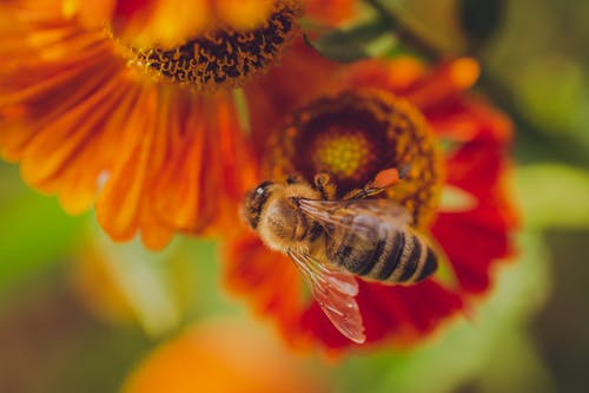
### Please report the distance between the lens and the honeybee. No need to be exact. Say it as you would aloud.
eight centimetres

